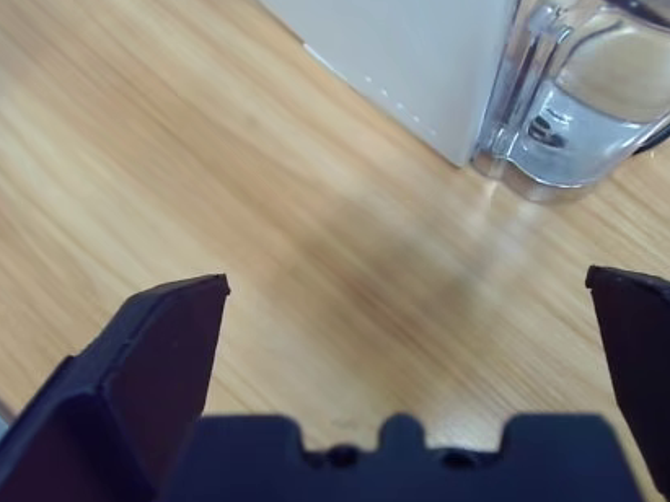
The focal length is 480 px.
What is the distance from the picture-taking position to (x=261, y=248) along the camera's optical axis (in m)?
0.287

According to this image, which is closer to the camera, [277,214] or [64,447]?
[64,447]

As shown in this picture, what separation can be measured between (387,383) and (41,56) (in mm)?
300

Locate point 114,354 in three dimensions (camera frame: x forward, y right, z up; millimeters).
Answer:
(82, -35, -17)

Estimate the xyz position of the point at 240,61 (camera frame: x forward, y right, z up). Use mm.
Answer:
(323, -57, 116)

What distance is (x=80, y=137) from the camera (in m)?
0.323

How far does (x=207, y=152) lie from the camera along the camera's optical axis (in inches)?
12.15

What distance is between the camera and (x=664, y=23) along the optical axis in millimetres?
134

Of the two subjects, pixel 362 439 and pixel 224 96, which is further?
pixel 224 96

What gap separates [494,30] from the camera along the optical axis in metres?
0.173

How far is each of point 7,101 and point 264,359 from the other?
0.763ft

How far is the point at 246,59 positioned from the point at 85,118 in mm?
104

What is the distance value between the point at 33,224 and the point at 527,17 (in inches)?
11.34

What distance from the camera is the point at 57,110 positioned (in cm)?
33.1

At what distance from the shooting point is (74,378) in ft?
0.256

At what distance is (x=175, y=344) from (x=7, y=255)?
0.263 m

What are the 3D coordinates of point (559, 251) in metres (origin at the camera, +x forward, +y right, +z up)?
(0.261, 0.126, 0.000)

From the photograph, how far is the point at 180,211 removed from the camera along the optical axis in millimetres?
301

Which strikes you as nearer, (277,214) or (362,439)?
(362,439)

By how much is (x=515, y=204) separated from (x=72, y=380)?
24.6 centimetres

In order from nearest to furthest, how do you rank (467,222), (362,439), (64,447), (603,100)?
1. (64,447)
2. (603,100)
3. (362,439)
4. (467,222)

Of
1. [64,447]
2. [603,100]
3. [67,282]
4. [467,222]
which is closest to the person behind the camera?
[64,447]

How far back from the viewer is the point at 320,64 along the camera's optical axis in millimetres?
315
